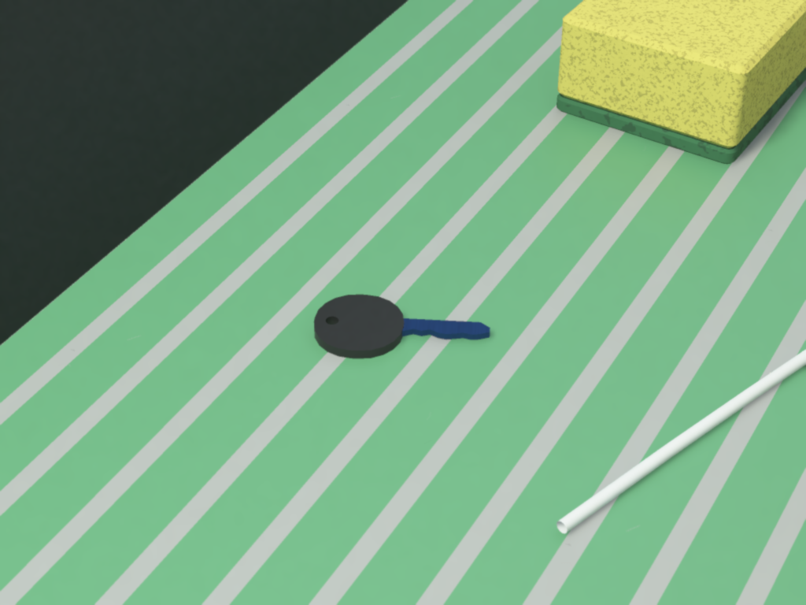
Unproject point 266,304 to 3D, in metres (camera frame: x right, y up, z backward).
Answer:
(-0.042, -0.001, -0.498)

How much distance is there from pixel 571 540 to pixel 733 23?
226 mm

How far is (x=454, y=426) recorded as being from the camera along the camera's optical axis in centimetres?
45.4

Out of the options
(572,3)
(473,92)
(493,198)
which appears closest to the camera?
(493,198)

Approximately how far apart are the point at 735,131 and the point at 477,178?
9.0cm

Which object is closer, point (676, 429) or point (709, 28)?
point (676, 429)

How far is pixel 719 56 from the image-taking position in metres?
0.544

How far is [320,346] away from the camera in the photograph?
0.481m

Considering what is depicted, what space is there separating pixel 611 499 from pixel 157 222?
18.9cm

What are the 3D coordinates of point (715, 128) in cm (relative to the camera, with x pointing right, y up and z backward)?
(10.8, 6.0, -55.5)

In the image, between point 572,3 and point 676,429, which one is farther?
point 572,3

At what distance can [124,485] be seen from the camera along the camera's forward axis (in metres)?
0.435

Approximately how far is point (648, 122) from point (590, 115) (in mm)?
23

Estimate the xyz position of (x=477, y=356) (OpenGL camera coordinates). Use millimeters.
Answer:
(22, -16, -479)

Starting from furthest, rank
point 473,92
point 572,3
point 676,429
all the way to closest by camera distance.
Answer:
point 572,3 → point 473,92 → point 676,429

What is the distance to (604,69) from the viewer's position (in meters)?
0.567

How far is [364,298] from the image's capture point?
495 millimetres

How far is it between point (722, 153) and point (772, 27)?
0.047 m

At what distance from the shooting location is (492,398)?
18.26 inches

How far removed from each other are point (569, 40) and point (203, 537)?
24.2cm

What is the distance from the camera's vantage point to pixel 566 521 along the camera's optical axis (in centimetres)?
42.0

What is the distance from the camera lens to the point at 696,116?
55.6cm
